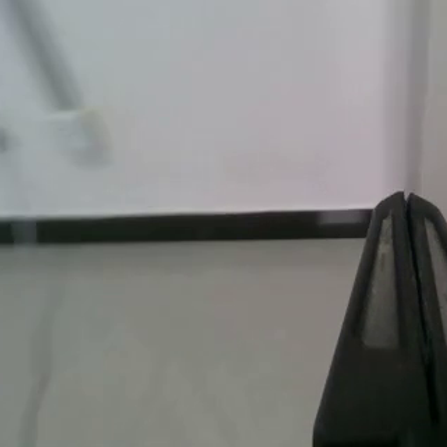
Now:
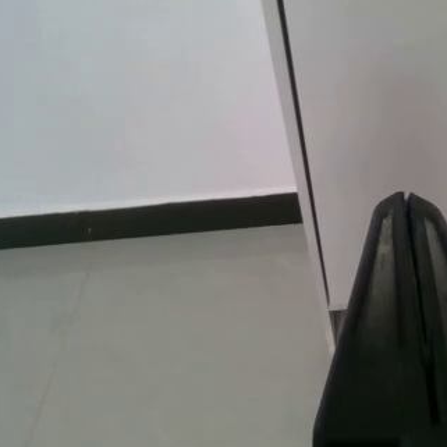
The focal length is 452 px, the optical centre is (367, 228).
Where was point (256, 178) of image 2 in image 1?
[347, 195]
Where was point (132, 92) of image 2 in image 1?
[272, 122]
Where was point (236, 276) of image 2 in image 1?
[324, 271]
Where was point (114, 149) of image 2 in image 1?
[248, 165]
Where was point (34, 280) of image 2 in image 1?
[164, 266]
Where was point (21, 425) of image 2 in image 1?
[158, 367]
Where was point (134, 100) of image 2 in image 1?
[272, 128]
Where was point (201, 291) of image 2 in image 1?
[297, 280]
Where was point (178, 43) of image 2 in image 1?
[313, 89]
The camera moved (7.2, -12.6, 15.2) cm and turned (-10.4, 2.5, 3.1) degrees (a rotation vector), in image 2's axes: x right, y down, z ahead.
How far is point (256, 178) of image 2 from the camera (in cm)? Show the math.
Match in image 1: (347, 195)
Lens distortion: small
Without the rotation = (347, 195) rotated by (10.4, -2.5, -3.1) degrees = (322, 112)
Shift in x = 322 − 256 = 66 px
Pixels from centre = 322 − 367 = -45 px
Depth = (focal length × move right − pixels from centre × move ahead) / shift = (452 × 7.2 − (-45) × 15.2) / 66 = (3254.4 − (-684)) / 66 = 3938.4 / 66 = 59.7 cm
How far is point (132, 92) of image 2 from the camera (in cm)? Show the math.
Match in image 1: (272, 122)
Lens distortion: small
Without the rotation = (272, 122) rotated by (10.4, -2.5, -3.1) degrees = (236, 35)
Shift in x = 236 − 132 = 104 px
Pixels from centre = 236 − 367 = -131 px
Depth = (focal length × move right − pixels from centre × move ahead) / shift = (452 × 7.2 − (-131) × 15.2) / 104 = (3254.4 − (-1991.2)) / 104 = 5245.6 / 104 = 50.4 cm
